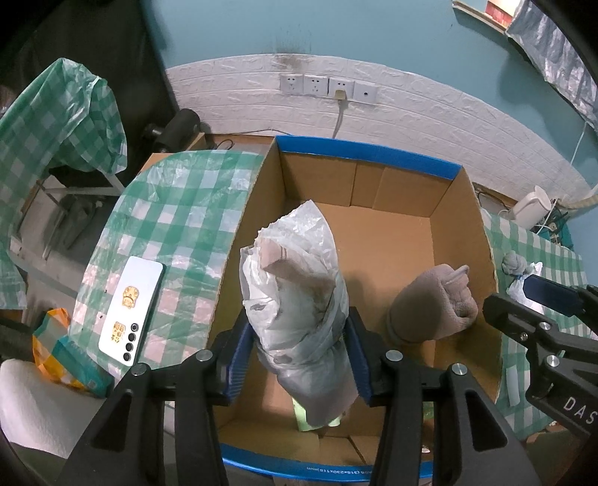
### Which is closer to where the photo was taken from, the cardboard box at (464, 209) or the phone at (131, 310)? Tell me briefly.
Should be the cardboard box.

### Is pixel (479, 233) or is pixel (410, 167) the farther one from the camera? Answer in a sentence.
Pixel (410, 167) is the more distant one.

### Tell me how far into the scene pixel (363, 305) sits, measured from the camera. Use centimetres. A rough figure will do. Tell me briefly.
Looks like 26cm.

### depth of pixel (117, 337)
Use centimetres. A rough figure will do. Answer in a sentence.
I'd estimate 23cm.

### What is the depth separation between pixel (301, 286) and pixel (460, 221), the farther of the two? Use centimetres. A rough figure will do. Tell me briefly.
12cm.

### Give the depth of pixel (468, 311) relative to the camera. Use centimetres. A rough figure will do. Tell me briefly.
Maybe 16cm.

